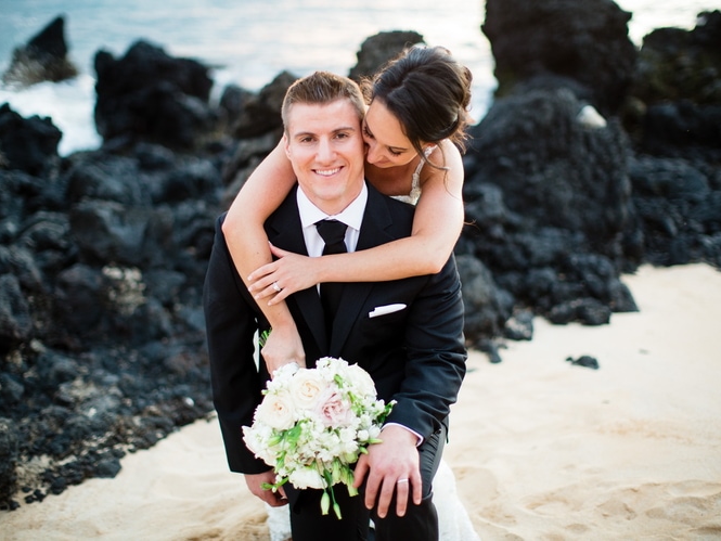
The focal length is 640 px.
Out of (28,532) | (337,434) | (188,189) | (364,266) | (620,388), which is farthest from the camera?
(188,189)

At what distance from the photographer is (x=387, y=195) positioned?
386cm

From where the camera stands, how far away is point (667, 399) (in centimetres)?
540

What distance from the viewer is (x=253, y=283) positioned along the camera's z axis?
3.19 metres

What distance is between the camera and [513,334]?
22.7ft

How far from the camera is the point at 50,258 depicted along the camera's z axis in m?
7.27

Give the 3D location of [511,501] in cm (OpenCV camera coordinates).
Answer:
(100, 153, 429)

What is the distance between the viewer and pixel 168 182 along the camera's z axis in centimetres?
1004

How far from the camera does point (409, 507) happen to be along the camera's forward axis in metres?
2.97

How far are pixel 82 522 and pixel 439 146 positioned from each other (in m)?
3.43

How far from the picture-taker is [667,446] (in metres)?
4.72

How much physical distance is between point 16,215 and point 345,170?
23.2 ft

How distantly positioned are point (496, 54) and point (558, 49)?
1.44 m

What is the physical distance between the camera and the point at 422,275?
333cm

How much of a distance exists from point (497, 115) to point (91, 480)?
24.5 feet

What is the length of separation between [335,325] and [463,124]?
1.32 m

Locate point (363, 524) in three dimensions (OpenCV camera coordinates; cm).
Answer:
(2, 135, 342)

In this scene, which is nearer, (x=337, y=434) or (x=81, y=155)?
(x=337, y=434)

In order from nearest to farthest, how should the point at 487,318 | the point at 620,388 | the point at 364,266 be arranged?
the point at 364,266 < the point at 620,388 < the point at 487,318

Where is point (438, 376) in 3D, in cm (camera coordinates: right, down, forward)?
(39, 53, 321)

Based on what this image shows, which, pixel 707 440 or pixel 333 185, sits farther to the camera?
pixel 707 440

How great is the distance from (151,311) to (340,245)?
13.3ft

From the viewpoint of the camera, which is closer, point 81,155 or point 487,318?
point 487,318
